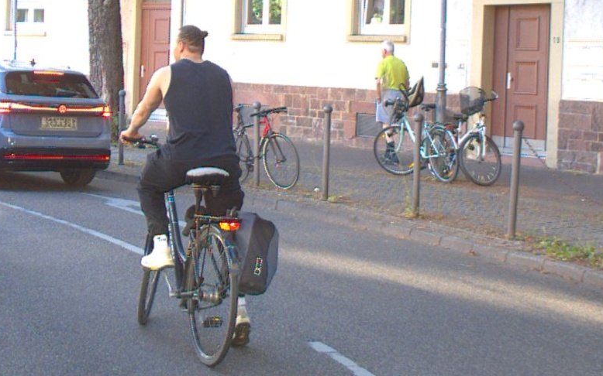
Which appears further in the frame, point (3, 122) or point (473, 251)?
point (3, 122)

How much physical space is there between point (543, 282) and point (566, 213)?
3682mm

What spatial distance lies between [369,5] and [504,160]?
253 inches

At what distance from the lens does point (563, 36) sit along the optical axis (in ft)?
59.8

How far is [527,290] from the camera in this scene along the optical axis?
9.33m

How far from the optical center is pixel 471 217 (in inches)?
509

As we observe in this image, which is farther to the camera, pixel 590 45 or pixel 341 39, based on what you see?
pixel 341 39

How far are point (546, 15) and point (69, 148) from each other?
309 inches

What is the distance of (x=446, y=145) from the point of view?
643 inches

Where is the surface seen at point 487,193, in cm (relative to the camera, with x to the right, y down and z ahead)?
(217, 5, 1492)

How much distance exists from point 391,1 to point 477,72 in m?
2.43

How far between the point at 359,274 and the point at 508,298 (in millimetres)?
1241

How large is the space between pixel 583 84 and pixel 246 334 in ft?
40.7

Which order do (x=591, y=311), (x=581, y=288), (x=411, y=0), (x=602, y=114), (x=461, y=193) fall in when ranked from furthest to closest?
(x=411, y=0) > (x=602, y=114) > (x=461, y=193) > (x=581, y=288) > (x=591, y=311)

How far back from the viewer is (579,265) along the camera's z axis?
10213mm

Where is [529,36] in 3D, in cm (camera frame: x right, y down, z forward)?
(346, -219, 1913)

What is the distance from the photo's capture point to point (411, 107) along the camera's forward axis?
663 inches

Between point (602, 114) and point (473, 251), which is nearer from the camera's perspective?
point (473, 251)

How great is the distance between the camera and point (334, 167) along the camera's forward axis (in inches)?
702

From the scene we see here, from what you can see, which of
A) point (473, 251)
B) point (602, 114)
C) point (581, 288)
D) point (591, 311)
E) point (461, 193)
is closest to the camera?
point (591, 311)

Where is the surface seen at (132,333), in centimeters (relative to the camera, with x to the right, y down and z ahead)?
(-96, 79, 718)

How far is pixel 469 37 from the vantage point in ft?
64.9

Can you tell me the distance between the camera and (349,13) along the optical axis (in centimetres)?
2176
